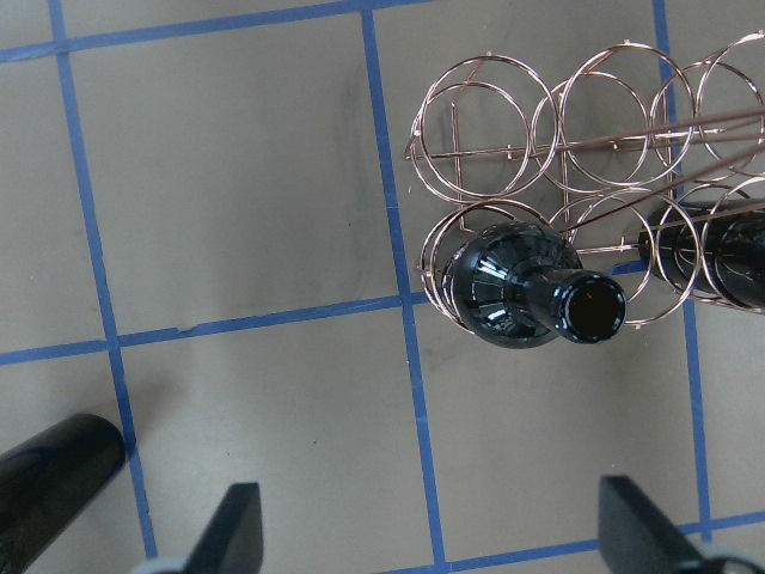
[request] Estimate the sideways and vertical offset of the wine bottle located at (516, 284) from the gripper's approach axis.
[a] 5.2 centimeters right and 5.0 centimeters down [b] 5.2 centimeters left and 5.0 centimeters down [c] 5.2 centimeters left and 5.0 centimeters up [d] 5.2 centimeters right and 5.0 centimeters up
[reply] [d] 5.2 centimeters right and 5.0 centimeters up
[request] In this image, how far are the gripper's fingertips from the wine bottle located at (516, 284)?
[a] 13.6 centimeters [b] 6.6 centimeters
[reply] [a] 13.6 centimeters
